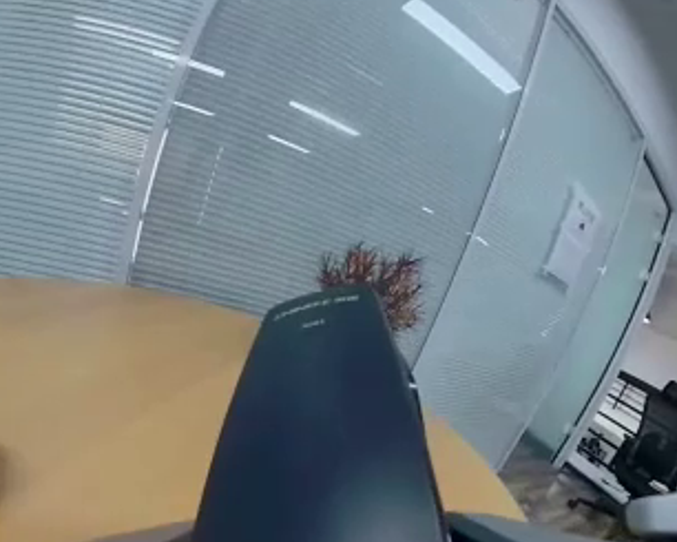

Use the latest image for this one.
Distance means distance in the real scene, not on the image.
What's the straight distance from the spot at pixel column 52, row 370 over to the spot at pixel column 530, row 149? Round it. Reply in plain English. They're about 1.7m apart.
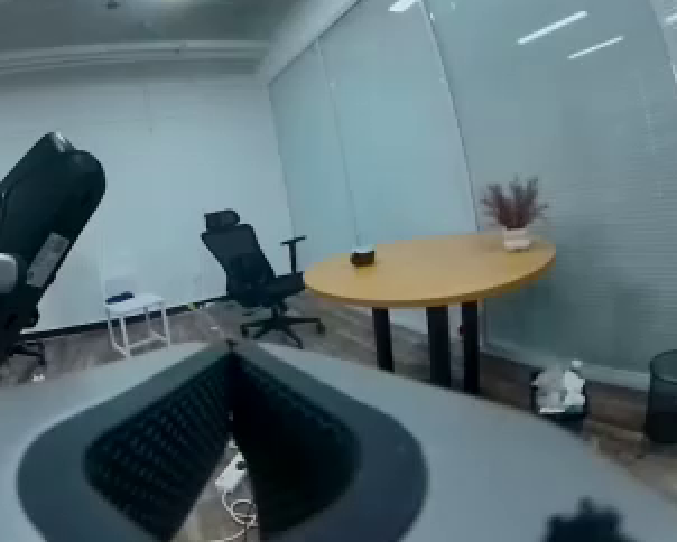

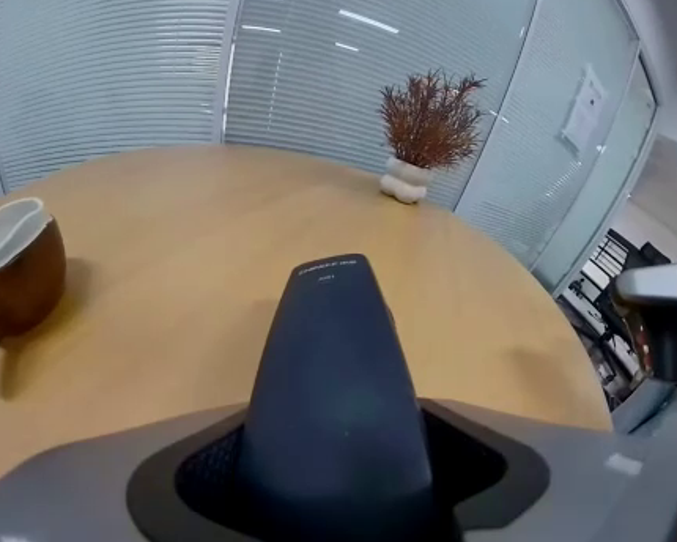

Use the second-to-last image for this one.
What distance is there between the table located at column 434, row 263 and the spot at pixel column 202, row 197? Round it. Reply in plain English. roughly 2.6m
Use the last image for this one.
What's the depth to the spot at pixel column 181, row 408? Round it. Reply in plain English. 0.1m or so.
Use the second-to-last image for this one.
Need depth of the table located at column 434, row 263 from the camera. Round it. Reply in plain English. That's 1.3m.
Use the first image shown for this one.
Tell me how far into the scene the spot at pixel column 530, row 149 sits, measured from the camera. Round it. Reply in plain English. It's 1.3m away.
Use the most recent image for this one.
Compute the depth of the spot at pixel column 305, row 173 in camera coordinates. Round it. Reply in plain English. I'd estimate 0.5m.
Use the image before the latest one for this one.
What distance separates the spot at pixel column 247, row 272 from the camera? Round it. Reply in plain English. About 2.6m from the camera.
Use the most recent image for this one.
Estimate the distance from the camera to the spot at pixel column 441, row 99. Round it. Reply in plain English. The depth is 0.3m.
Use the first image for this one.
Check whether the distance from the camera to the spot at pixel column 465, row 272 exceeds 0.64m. Yes.
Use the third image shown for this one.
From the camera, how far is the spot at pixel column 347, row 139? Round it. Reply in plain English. The spot at pixel column 347, row 139 sits about 0.8m away.
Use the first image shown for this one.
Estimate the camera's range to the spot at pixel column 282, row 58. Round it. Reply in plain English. Around 0.9m.
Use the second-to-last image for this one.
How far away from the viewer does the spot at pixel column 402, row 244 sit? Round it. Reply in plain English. Looks like 1.8m.
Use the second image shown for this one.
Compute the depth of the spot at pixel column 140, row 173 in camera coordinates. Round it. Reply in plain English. 2.8m or so.
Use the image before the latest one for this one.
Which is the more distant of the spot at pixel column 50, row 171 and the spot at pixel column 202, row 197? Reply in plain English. The farther one is the spot at pixel column 202, row 197.
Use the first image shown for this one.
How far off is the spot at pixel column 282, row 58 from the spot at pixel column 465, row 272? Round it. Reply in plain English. Approximately 1.0m.
